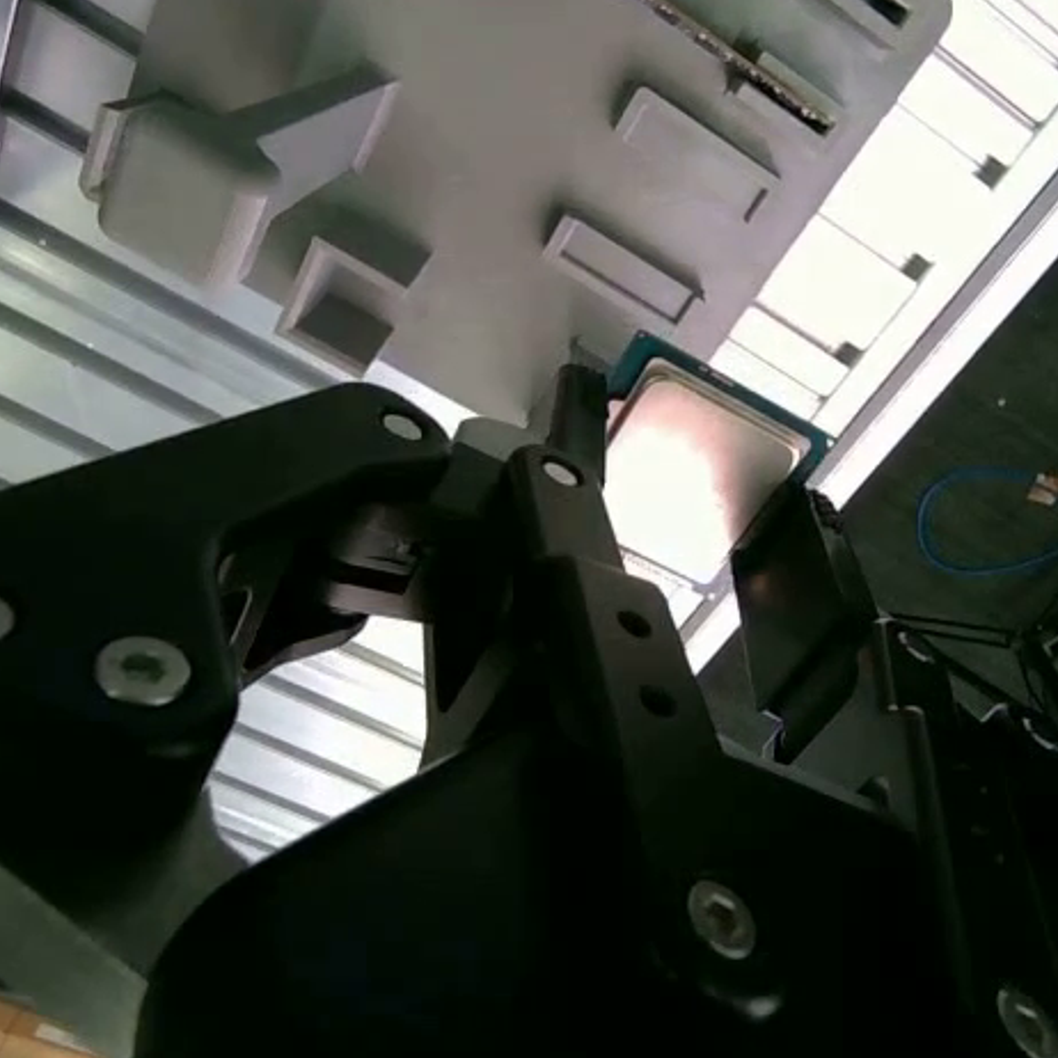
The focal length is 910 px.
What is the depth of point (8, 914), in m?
0.059
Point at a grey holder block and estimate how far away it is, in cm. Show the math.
Position in the image: (706, 166)
Opposite edges: (625, 111), (762, 202)
Size in the image = √((762 - 625)² + (202 - 111)²) = 164 px
Real size ≈ 5.4 cm
Distance from the camera = focal length · real size / size in the image = 910 · 5.4 / 164 = 30.0 cm
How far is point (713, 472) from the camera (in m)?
0.148
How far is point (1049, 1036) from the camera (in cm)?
6.6
